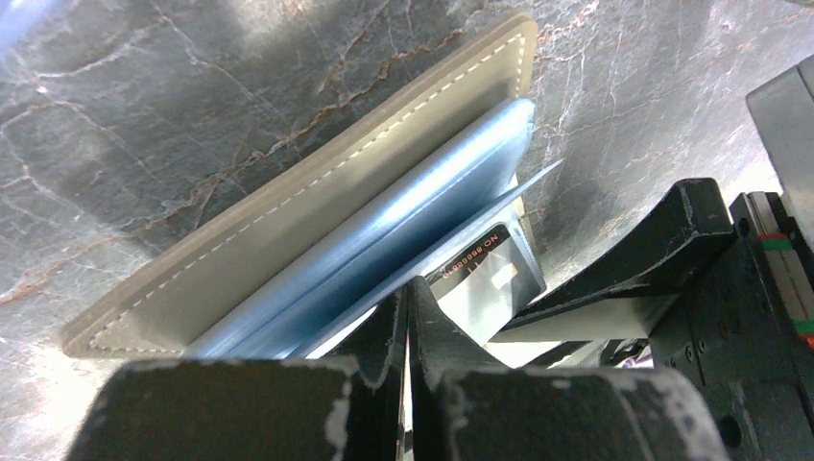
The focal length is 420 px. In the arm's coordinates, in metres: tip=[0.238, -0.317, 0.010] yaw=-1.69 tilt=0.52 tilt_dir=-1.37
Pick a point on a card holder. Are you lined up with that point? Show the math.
Card holder: at (148, 319)
Spot straight below the gripper: (401, 274)
Error right in the picture ≈ -0.075 m
Error up in the picture ≈ 0.024 m, after correcting for the viewing angle (in raw pixels, the point is below the landing spot)
Picture right, in the arm's axes = (cos(yaw), sin(yaw)) = (cos(-1.69), sin(-1.69)) = (-0.119, -0.993)
Picture up, in the arm's axes = (-sin(yaw), cos(yaw)) = (0.993, -0.119)
Move = error right × picture right + error up × picture up = -0.075 × (-0.119, -0.993) + 0.024 × (0.993, -0.119) = (0.033, 0.072) m
New position = tip + move = (0.238, -0.317) + (0.033, 0.072) = (0.271, -0.245) m
Distance to move = √(0.033² + 0.072²) = 0.079 m
Lined up (within 0.02 m)? 0.079 ≥ 0.02, so no
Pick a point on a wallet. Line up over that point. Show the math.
Wallet: at (179, 309)
Spot straight below the gripper: (401, 274)
Error right in the picture ≈ -0.068 m
Error up in the picture ≈ 0.024 m, after correcting for the viewing angle (in raw pixels, the point is below the landing spot)
Picture right, in the arm's axes = (cos(yaw), sin(yaw)) = (cos(-1.69), sin(-1.69)) = (-0.119, -0.993)
Picture up, in the arm's axes = (-sin(yaw), cos(yaw)) = (0.993, -0.119)
Move = error right × picture right + error up × picture up = -0.068 × (-0.119, -0.993) + 0.024 × (0.993, -0.119) = (0.032, 0.065) m
New position = tip + move = (0.238, -0.317) + (0.032, 0.065) = (0.270, -0.252) m
Distance to move = √(0.032² + 0.065²) = 0.072 m
Lined up before moving (within 0.02 m)? 0.072 ≥ 0.02, so no
